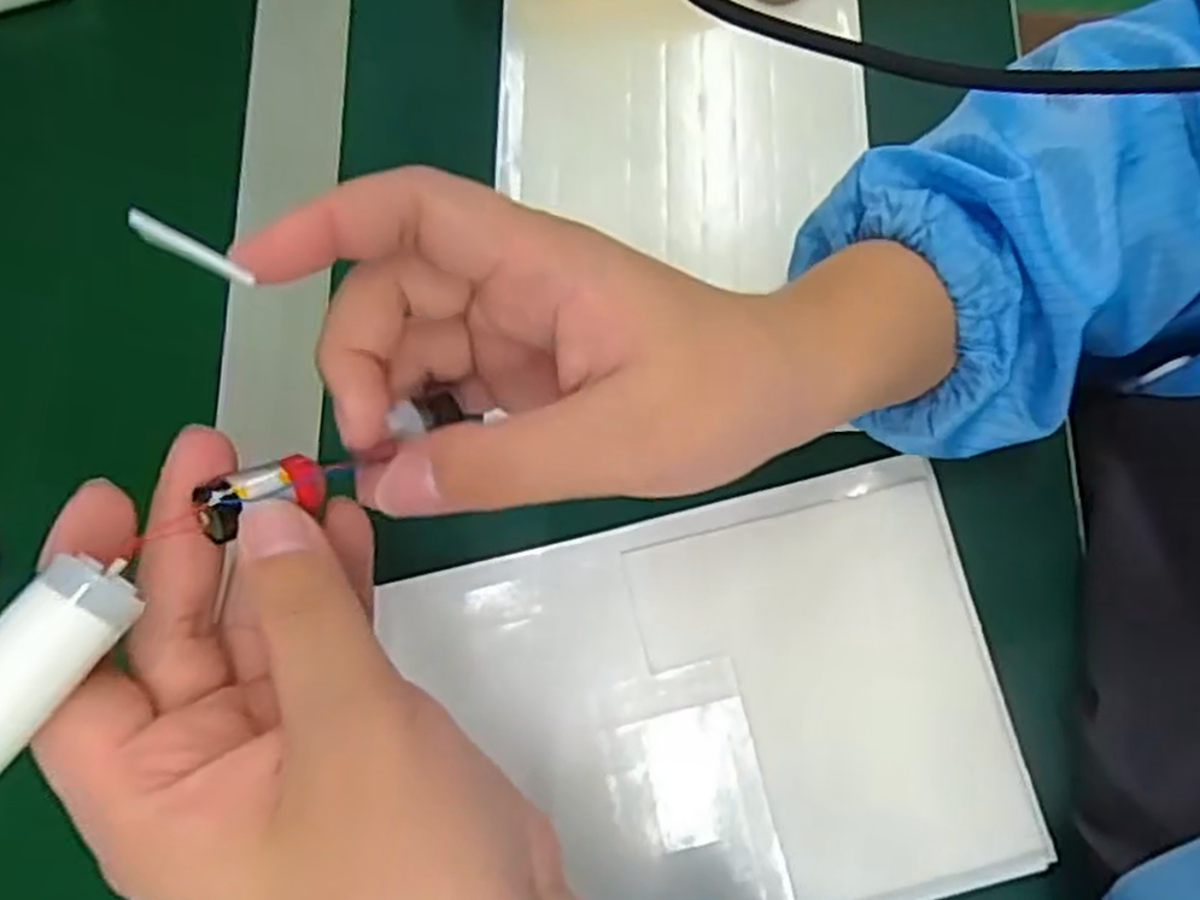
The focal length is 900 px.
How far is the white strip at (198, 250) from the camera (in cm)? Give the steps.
Endpoints: (127, 219), (254, 285)
Physical size ≈ 3.4 cm
Size in the image = √((254 - 127)² + (285 - 219)²) = 143 px
Depth = focal length · physical size / size in the image = 900 · 3.4 / 143 = 21.4 cm
